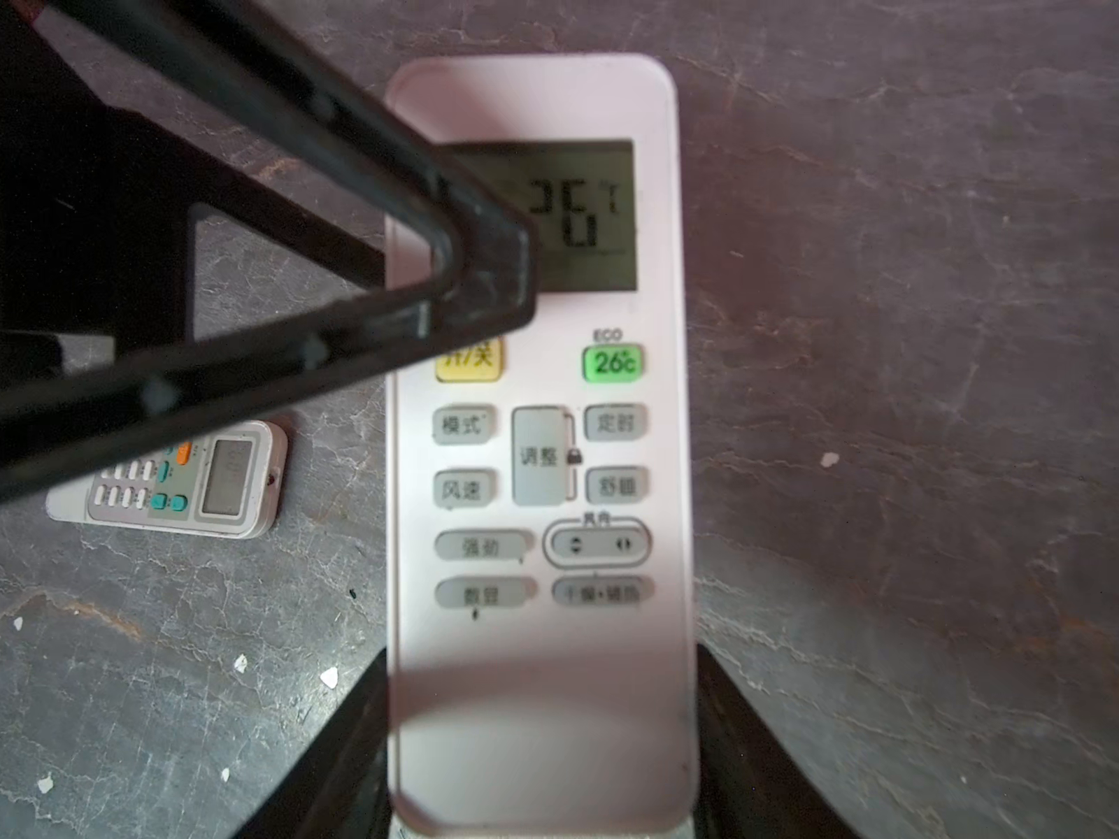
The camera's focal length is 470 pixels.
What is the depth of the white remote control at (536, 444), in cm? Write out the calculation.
Physical size ≈ 5.2 cm
Edge pixels: (388, 445), (687, 443)
Size in pixels = √((687 − 388)² + (445 − 443)²) = 299 px
Depth = focal length × physical size ÷ size in pixels = 470 × 5.2 ÷ 299 = 8.2 cm
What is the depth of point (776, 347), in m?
0.217
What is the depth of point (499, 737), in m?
0.079
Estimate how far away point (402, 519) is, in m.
0.081
